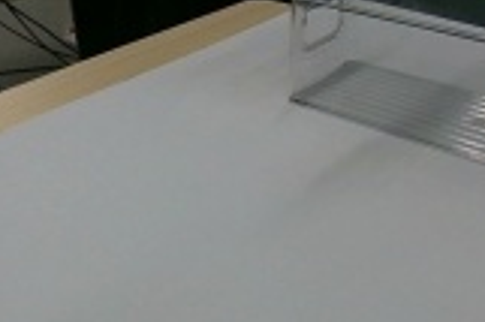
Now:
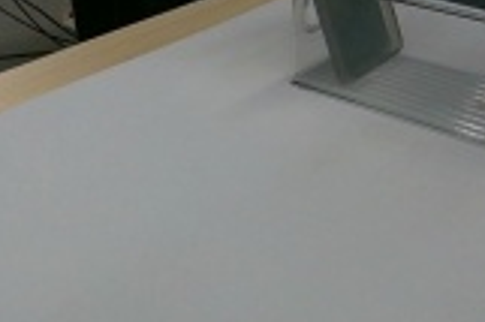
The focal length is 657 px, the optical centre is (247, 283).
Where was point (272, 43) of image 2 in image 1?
[271, 60]
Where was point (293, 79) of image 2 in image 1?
[293, 97]
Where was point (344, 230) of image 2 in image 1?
[342, 245]
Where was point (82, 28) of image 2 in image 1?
[84, 44]
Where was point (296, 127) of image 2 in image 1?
[295, 144]
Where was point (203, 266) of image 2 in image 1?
[203, 282]
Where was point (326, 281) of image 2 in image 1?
[325, 296]
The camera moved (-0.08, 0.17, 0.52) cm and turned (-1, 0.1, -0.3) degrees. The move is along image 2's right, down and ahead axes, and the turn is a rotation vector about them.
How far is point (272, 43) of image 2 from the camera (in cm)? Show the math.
Same point in image 1: (271, 60)
Lens distortion: small
With the camera's turn undone = (271, 60) rotated by (1, -0.1, 0.3) degrees = (271, 47)
Parallax in y = 47 - 43 = 4 px, too small to triangulate
Estimated depth ≈ 51.9 cm
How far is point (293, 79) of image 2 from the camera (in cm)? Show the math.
Same point in image 1: (293, 97)
Lens distortion: small
With the camera's turn undone = (293, 97) rotated by (1, -0.1, 0.3) degrees = (293, 85)
Parallax in y = 85 - 79 = 6 px, too small to triangulate
Estimated depth ≈ 45.3 cm
